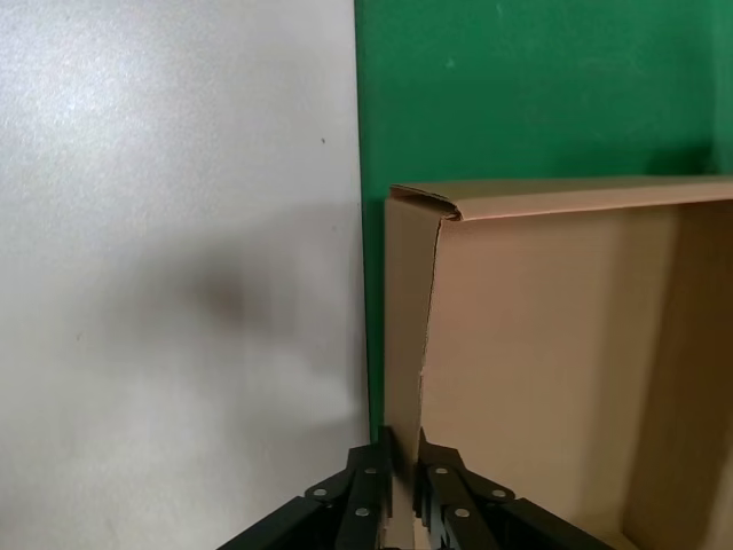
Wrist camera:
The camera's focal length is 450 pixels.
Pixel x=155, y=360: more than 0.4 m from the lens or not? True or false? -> False.
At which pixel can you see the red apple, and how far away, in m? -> I can't tell, because I don't see any red apple.
